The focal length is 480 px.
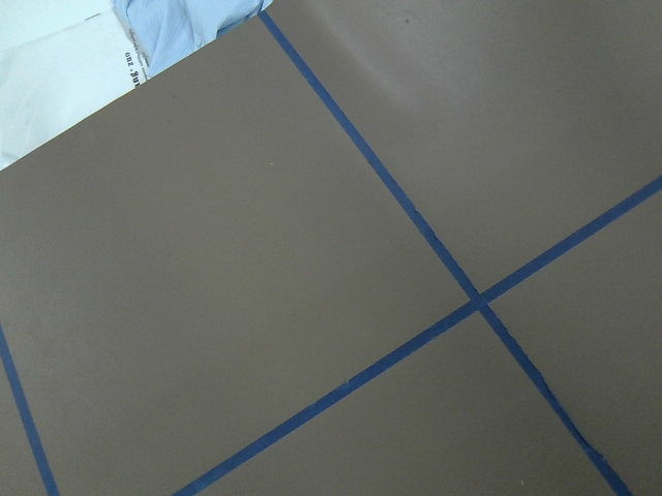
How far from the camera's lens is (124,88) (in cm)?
66.1

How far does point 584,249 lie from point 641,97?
6.35 inches

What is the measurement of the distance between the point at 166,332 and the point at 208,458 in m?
0.118

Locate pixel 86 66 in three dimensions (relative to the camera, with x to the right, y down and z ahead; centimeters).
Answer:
(-34.9, -26.3, 68.4)

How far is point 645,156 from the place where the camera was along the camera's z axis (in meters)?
0.428

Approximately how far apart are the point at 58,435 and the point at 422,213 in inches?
15.19

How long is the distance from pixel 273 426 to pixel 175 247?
7.64 inches

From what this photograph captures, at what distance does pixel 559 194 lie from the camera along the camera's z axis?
429mm

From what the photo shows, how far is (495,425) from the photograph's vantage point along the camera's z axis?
0.381m

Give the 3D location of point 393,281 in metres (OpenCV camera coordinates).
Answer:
(0.055, 0.027, 0.428)

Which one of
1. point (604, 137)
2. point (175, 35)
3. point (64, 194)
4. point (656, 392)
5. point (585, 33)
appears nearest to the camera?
point (656, 392)

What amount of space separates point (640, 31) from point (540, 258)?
256mm

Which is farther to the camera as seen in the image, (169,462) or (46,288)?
(46,288)

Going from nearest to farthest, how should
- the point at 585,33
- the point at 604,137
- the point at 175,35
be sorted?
1. the point at 604,137
2. the point at 585,33
3. the point at 175,35

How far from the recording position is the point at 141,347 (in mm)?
444

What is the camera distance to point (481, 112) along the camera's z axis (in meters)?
0.465

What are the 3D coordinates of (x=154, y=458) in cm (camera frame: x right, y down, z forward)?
(-15.2, 17.8, 41.3)

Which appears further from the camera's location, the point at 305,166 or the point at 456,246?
the point at 305,166

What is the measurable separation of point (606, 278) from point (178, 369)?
37.8cm

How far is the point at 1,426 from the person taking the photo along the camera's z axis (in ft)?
1.446

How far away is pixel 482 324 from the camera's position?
0.406m

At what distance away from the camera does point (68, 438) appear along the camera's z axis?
0.429m

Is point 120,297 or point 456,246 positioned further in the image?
point 120,297
